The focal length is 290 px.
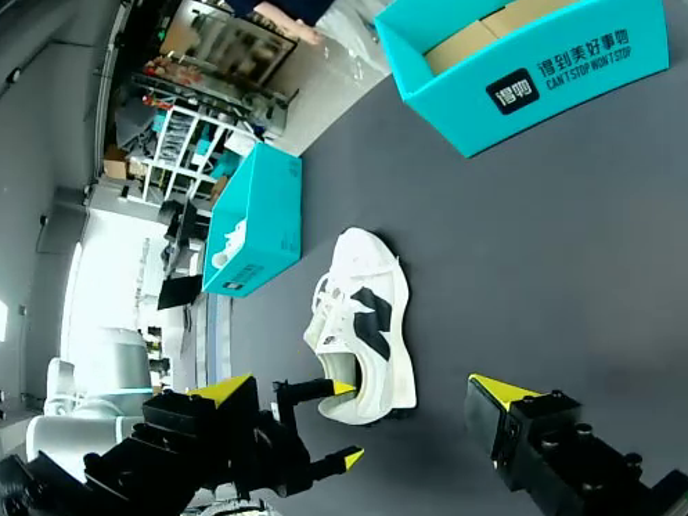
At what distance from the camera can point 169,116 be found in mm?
2658

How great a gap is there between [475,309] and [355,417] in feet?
0.65

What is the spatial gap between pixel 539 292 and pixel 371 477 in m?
0.38

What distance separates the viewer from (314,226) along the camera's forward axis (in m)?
0.64

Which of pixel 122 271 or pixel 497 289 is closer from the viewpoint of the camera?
pixel 497 289

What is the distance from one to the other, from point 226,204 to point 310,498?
0.89 m

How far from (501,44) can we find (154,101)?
350.6 cm

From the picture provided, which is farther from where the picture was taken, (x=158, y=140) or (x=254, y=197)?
(x=158, y=140)

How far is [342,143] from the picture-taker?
0.62 meters

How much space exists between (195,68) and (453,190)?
11.918ft

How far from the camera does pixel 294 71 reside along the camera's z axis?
145.17 inches

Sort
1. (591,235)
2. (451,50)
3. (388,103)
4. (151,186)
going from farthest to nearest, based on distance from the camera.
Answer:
(151,186) → (388,103) → (451,50) → (591,235)

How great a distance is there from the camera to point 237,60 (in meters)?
4.01

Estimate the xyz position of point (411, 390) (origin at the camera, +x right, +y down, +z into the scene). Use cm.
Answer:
(8.8, 17.5, 34.7)

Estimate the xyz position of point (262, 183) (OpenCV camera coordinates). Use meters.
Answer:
(-0.192, -0.176, 0.649)

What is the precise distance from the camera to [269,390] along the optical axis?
2.187 ft

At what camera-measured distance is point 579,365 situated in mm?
205

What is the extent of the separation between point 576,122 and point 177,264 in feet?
14.42

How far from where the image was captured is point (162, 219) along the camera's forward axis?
13.050ft

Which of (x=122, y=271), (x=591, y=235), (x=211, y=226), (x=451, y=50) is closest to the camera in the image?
(x=591, y=235)

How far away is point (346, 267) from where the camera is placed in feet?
1.36

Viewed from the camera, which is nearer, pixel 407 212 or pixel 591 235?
pixel 591 235

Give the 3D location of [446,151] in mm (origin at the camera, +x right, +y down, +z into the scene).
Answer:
(151, -162, 396)
